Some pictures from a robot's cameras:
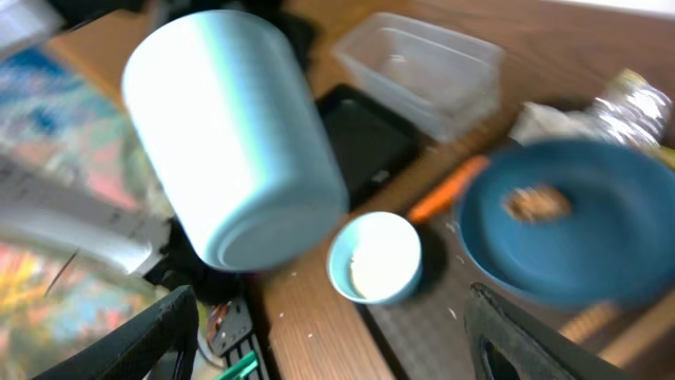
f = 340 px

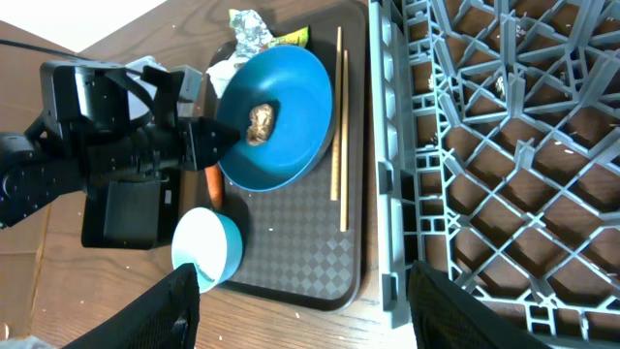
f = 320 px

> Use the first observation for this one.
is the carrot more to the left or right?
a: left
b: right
b: right
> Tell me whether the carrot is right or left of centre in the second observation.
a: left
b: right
a: left
